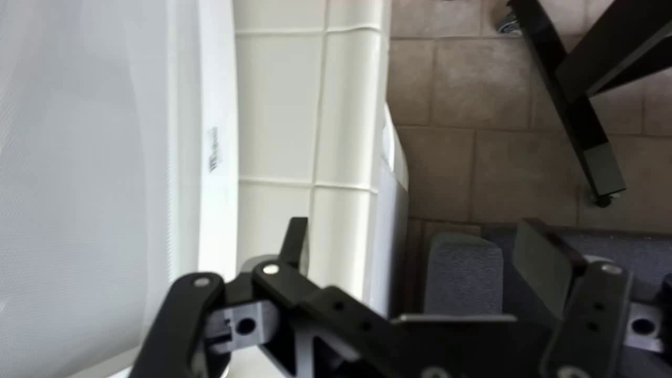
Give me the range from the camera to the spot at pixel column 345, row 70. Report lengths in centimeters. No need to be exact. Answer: I'd say 38 centimeters.
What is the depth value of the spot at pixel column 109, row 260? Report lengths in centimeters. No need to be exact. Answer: Estimated at 24 centimeters.
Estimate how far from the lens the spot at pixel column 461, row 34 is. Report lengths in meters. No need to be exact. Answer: Around 1.21 meters.
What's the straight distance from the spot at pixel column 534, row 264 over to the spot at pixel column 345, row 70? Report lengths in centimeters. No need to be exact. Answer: Around 28 centimeters, point to point.
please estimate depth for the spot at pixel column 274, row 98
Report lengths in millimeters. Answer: It's roughly 392 millimeters from the lens.
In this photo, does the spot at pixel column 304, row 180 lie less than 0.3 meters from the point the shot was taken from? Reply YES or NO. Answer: NO.
